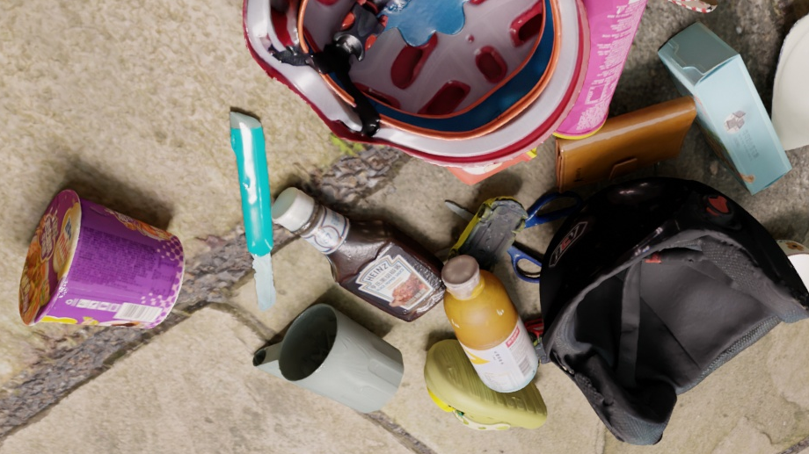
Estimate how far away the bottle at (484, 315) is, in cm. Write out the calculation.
Edge pixels: (451, 257), (520, 389)
Real size ≈ 15.2 cm
Apparent size = √((520 − 451)² + (389 − 257)²) = 149 px
Focal length ≈ 810 px
Depth = focal length × real size ÷ apparent size = 810 × 15.2 ÷ 149 = 82.6 cm
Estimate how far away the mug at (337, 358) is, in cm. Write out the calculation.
Edge pixels: (258, 349), (387, 403)
Real size ≈ 14.5 cm
Apparent size = √((387 − 258)² + (403 − 349)²) = 140 px
Depth = focal length × real size ÷ apparent size = 810 × 14.5 ÷ 140 = 83.9 cm
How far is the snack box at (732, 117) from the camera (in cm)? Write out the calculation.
Edge pixels: (684, 28), (774, 182)
Real size ≈ 17.4 cm
Apparent size = √((774 − 684)² + (182 − 28)²) = 178 px
Depth = focal length × real size ÷ apparent size = 810 × 17.4 ÷ 178 = 79.2 cm
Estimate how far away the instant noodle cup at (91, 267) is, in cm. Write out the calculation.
Edge pixels: (25, 258), (184, 258)
Real size ≈ 13.2 cm
Apparent size = 184 − 25 = 159 px
Depth = focal length × real size ÷ apparent size = 810 × 13.2 ÷ 159 = 67.2 cm
